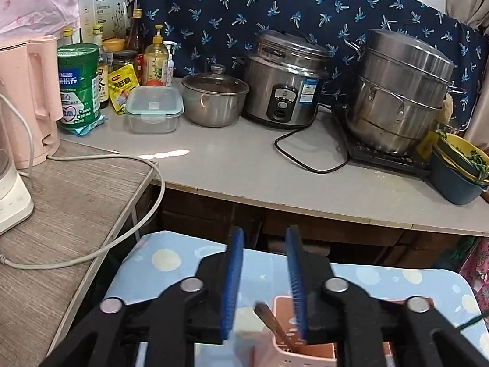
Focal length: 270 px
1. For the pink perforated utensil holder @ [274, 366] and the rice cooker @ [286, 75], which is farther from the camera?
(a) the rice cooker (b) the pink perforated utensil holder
(a) the rice cooker
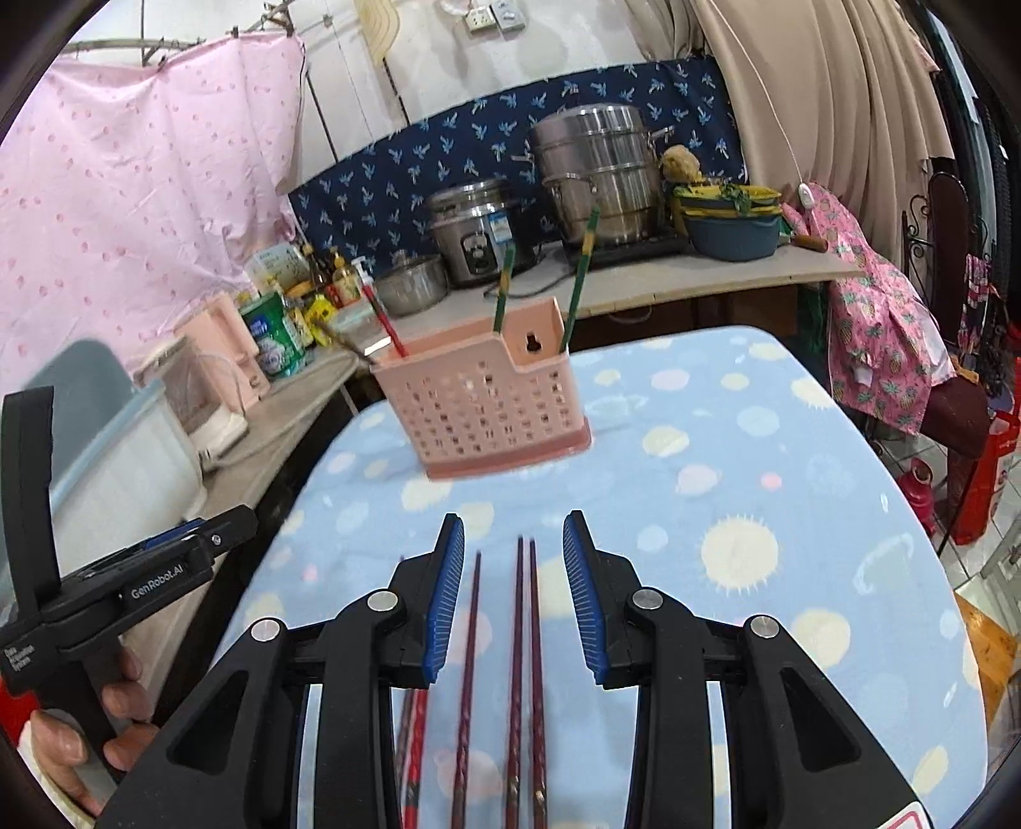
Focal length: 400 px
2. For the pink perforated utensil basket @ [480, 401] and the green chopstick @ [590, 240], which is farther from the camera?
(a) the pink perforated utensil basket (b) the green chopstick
(a) the pink perforated utensil basket
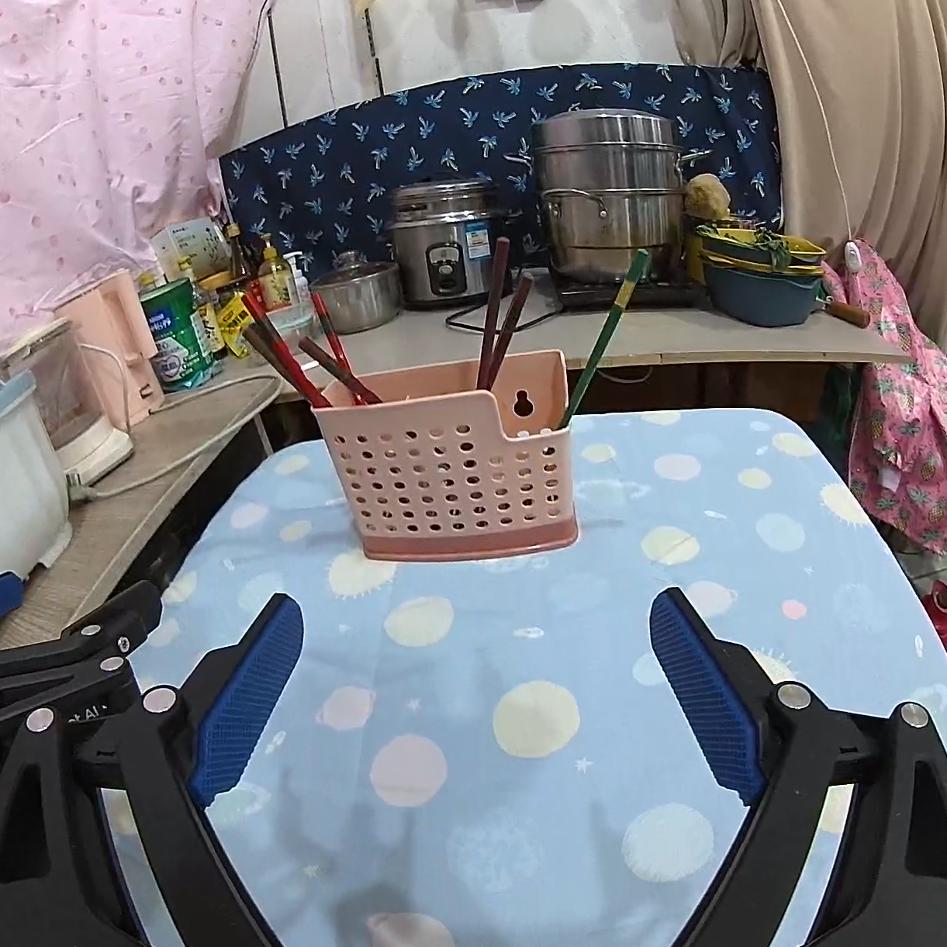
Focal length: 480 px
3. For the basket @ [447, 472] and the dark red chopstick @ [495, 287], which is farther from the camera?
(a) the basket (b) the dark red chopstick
(a) the basket
